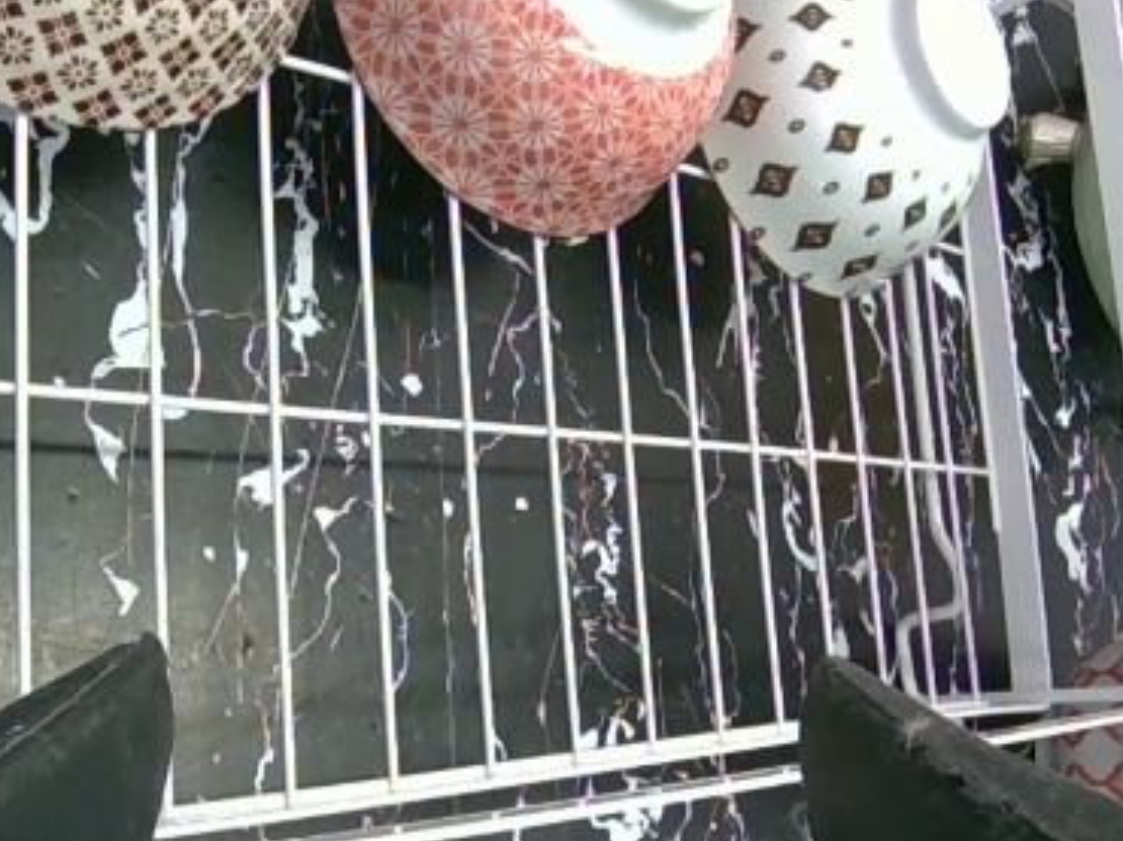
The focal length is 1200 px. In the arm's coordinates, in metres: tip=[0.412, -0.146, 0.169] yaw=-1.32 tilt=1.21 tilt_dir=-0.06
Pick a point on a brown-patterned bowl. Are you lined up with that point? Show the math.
Brown-patterned bowl: at (86, 4)
Where the gripper would land if lowered vertically: (69, 734)
Error right in the picture ≈ -0.035 m
Error up in the picture ≈ 0.124 m
Picture right, in the arm's axes = (cos(yaw), sin(yaw)) = (cos(-1.32), sin(-1.32)) = (0.248, -0.969)
Picture up, in the arm's axes = (-sin(yaw), cos(yaw)) = (0.969, 0.248)
Move = error right * picture right + error up * picture up = -0.035 * (0.248, -0.969) + 0.124 * (0.969, 0.248) = (0.111, 0.065) m
New position = tip + move = (0.412, -0.146) + (0.111, 0.065) = (0.523, -0.081) m
Length of the move = sqrt(0.111^2 + 0.065^2) = 0.129 m
Lined up (within 0.02 m)? 0.129 >= 0.02, so no
